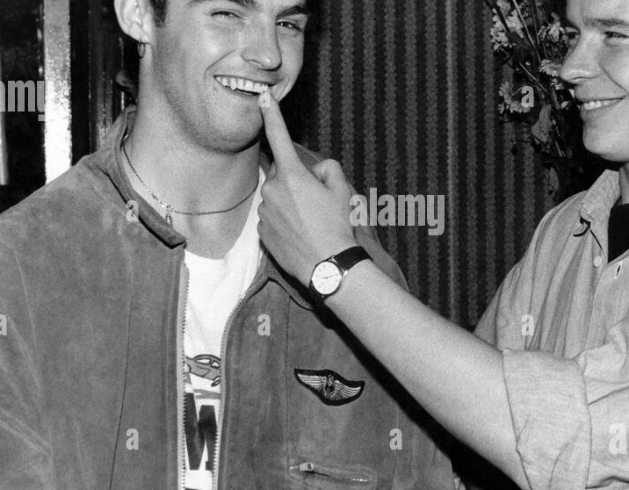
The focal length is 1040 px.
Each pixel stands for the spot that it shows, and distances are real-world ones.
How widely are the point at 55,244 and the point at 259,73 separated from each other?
1.37 ft

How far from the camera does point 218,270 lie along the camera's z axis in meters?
1.61

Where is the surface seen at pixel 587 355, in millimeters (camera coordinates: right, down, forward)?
(353, 143, 1323)

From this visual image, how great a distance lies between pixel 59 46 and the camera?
2711 mm

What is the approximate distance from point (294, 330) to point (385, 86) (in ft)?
5.79

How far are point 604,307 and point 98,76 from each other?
1579mm

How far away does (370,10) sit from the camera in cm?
320

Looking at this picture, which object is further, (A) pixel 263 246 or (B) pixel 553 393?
(A) pixel 263 246

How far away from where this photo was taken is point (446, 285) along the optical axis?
11.0 feet

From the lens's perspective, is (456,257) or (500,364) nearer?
(500,364)

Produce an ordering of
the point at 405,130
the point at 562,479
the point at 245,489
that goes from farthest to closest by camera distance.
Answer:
the point at 405,130, the point at 245,489, the point at 562,479

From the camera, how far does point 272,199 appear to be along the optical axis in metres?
1.52

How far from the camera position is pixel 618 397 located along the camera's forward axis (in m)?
1.28

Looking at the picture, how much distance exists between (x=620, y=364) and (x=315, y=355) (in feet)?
1.62

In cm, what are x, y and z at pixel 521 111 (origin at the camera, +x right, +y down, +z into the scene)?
(61, -39, 302)

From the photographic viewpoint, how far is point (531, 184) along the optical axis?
125 inches

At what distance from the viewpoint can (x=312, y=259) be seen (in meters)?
1.44

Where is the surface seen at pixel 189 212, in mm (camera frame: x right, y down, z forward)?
(-196, -52, 1658)

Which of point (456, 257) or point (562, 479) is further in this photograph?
point (456, 257)

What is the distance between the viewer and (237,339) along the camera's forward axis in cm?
153

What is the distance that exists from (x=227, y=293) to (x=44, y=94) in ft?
4.74

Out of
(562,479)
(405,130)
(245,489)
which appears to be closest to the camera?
(562,479)

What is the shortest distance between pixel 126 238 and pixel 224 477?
0.38m
